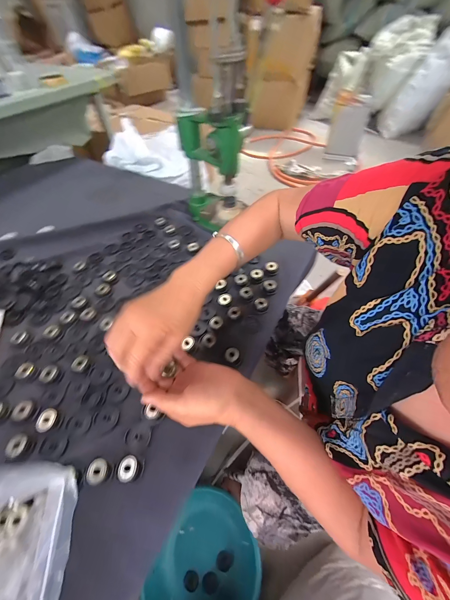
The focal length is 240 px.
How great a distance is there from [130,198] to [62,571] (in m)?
0.863

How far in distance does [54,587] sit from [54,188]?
0.955 meters

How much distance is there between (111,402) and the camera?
13.37 inches

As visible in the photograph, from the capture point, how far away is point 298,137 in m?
2.228

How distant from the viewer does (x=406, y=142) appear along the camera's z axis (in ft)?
6.775

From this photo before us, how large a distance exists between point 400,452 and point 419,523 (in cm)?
5.0

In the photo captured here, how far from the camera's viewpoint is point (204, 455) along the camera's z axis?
1.031ft

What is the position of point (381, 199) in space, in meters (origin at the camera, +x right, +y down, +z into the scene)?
(0.145, -0.093, 0.219)

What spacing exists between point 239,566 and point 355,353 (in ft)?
2.037

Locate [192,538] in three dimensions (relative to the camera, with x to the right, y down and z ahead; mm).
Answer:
(-83, 613, 606)

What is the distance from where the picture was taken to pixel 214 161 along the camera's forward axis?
0.481 meters

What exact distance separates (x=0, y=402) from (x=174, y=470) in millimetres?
265

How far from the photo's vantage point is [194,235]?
0.564 metres

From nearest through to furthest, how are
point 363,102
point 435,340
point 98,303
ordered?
point 435,340, point 98,303, point 363,102

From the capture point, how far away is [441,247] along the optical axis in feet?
0.590

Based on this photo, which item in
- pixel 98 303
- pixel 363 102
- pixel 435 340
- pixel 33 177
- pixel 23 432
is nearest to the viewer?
pixel 435 340

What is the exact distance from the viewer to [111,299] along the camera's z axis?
0.449m

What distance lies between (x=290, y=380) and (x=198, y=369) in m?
0.607

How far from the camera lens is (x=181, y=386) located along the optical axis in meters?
0.300

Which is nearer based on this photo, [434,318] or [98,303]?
[434,318]

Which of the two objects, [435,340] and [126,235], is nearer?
[435,340]

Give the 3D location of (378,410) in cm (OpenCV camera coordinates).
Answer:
(13.9, 10.1, 21.4)

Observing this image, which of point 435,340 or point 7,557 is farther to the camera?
point 7,557
